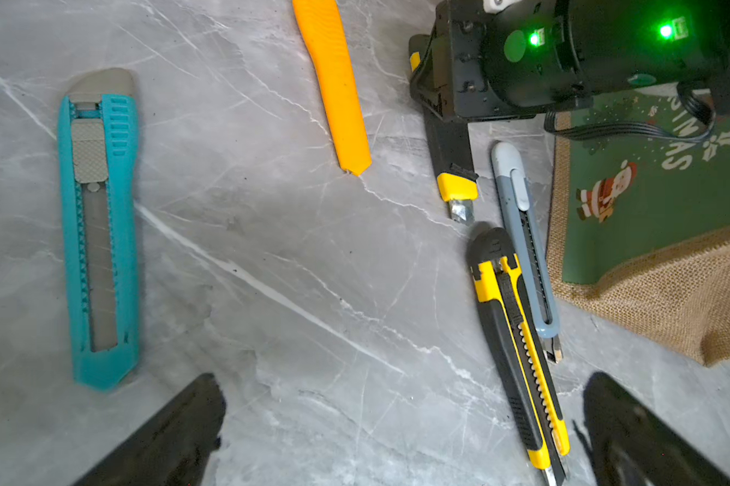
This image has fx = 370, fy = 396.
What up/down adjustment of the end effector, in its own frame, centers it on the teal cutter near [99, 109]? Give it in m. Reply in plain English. The gripper's vertical error to the teal cutter near [99, 109], expressed in its own frame, is 0.034 m up.
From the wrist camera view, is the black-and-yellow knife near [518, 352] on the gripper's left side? No.
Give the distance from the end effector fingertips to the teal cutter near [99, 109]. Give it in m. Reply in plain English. The gap between the jaw tips and the teal cutter near [99, 109] is about 0.215 m.
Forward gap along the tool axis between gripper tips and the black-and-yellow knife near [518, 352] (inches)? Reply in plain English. Along the tool axis, the black-and-yellow knife near [518, 352] sits beyond the tool tip by 4.4 in.
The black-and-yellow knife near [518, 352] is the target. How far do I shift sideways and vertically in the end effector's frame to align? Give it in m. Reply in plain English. To center the black-and-yellow knife near [518, 352] on the tool axis, the gripper moves 0.079 m right and 0.116 m down.
